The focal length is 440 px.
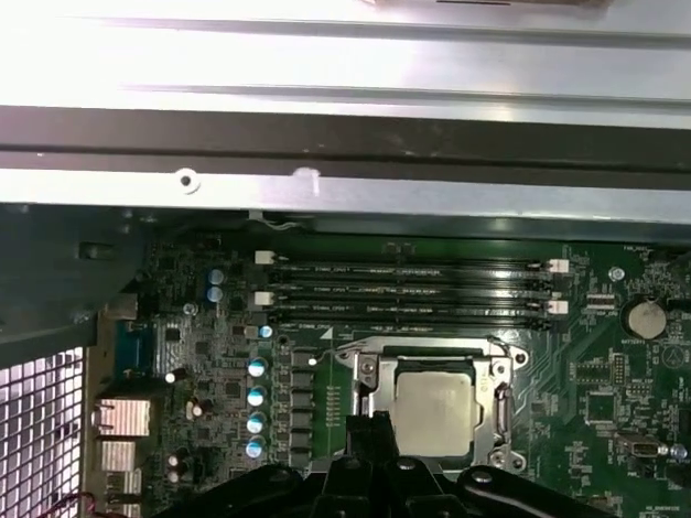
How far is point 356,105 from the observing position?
10.32 inches

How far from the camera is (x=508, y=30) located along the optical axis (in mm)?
262

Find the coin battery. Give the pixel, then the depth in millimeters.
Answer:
[646, 316], 229 millimeters

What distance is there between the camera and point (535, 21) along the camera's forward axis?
262mm

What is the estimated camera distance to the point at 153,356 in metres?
0.228

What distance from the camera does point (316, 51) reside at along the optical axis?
0.260 meters

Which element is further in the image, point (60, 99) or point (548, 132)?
point (60, 99)

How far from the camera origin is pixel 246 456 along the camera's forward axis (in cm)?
22.7

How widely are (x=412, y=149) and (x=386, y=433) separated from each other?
93 millimetres

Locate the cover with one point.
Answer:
(368, 381)

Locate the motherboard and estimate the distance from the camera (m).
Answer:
(191, 357), 0.229 m

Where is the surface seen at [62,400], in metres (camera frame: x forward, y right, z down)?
(0.177, -0.116, 0.058)

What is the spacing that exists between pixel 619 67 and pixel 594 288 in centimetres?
13.9

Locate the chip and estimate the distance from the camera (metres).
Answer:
(435, 407), 0.222 metres

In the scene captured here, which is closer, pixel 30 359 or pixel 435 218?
pixel 435 218

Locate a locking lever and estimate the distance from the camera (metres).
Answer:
[503,407], 0.225 metres

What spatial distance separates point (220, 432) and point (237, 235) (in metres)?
0.104

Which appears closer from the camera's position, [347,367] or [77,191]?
[77,191]

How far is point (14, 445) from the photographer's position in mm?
151

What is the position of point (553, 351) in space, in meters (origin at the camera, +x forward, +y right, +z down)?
(0.233, 0.112, 0.049)

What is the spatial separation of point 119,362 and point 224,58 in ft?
0.592

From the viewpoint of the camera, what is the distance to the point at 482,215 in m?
0.084
